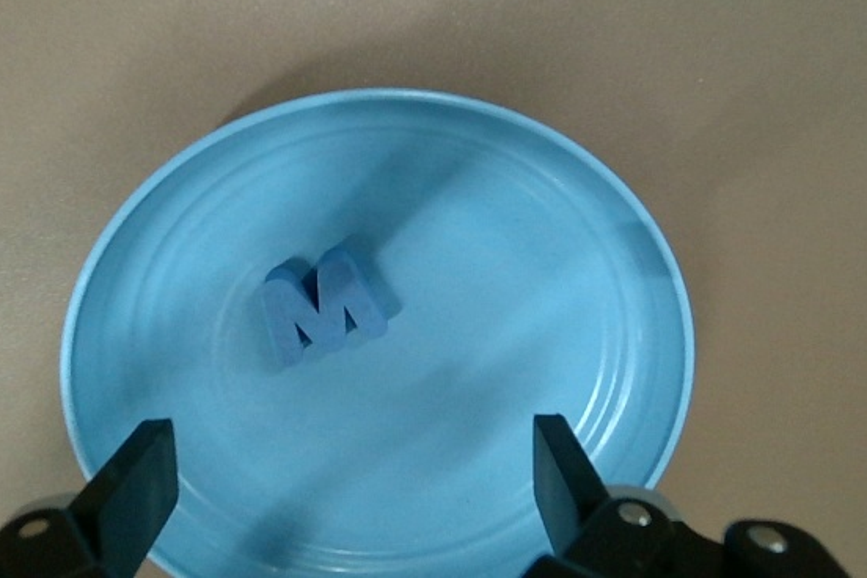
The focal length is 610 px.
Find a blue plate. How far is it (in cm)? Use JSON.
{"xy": [526, 280], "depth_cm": 20.4}
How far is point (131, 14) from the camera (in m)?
0.175
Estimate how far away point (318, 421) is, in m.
0.217
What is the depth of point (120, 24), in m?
0.176
